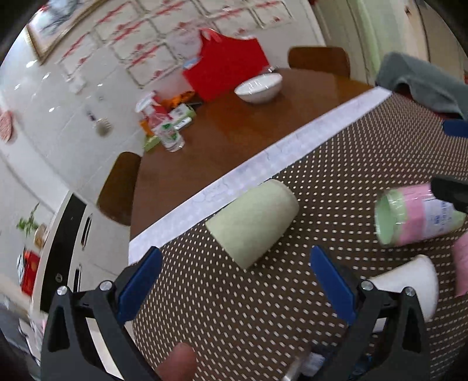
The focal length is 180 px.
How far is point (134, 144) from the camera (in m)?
0.96
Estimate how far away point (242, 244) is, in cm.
19.1
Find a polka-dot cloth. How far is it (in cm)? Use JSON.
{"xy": [263, 308], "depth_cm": 18.8}
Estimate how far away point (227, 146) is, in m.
0.44
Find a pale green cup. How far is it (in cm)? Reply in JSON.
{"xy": [253, 221], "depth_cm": 19.7}
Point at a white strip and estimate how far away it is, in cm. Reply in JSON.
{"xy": [292, 141], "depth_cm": 34.3}
